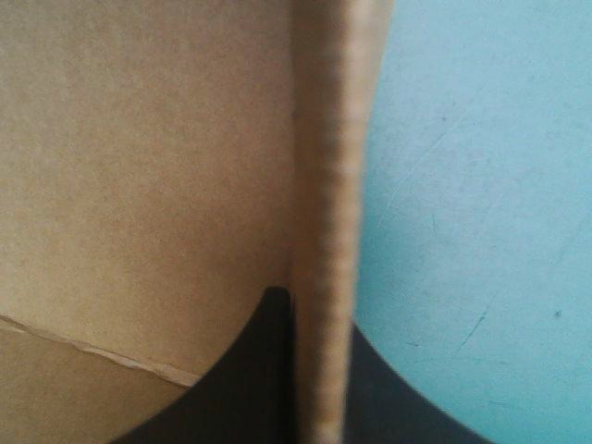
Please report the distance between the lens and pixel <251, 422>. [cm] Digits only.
6.4
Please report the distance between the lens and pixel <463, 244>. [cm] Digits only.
24.4
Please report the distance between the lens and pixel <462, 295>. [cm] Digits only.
24.4
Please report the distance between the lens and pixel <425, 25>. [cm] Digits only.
24.9
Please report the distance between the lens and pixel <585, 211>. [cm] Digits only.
23.7
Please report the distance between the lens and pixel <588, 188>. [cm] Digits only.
23.7
